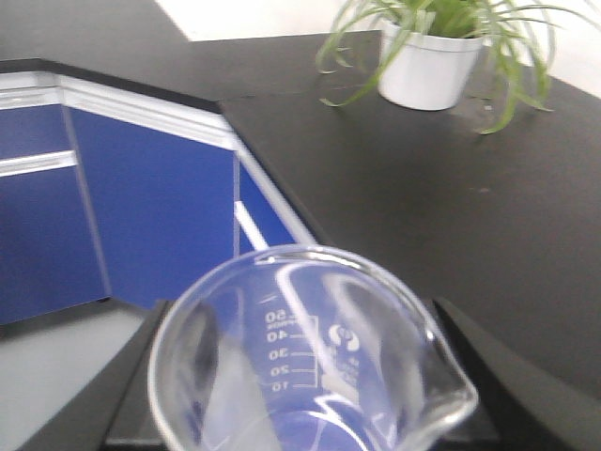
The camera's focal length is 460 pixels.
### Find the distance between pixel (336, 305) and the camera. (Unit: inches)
Roughly 4.8 inches.

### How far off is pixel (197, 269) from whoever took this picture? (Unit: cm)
Pixel (197, 269) sits about 107.2 centimeters away.

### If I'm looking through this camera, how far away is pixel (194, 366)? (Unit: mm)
It's about 101 millimeters away.

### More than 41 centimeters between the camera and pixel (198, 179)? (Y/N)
Y

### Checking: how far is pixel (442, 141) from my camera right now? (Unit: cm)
The camera is 80.1 centimeters from pixel (442, 141).

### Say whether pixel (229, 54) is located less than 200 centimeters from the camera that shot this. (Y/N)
Y

